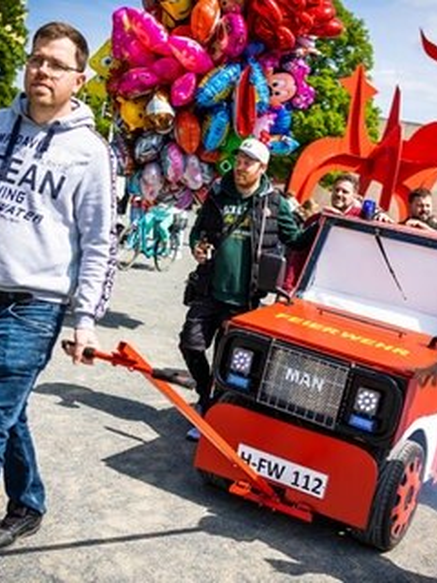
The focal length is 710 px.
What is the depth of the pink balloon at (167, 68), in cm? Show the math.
Edge pixels: (159, 81), (181, 64)
Actual size: about 26.4 cm
Size in the image = sqrt((181 - 159)^2 + (81 - 64)^2) = 28 px
Depth = focal length * actual size / size in the image = 710 * 26.4 / 28 = 669.4 cm
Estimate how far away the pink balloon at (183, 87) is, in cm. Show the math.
Edge pixels: (184, 73), (183, 106)
Actual size: about 31.2 cm
Size in the image = sqrt((184 - 183)^2 + (106 - 73)^2) = 33 px
Depth = focal length * actual size / size in the image = 710 * 31.2 / 33 = 671.3 cm
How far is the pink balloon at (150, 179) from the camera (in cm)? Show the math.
Edge pixels: (151, 162), (151, 201)
Actual size: about 40.4 cm
Size in the image = 201 - 162 = 39 px
Depth = focal length * actual size / size in the image = 710 * 40.4 / 39 = 735.5 cm
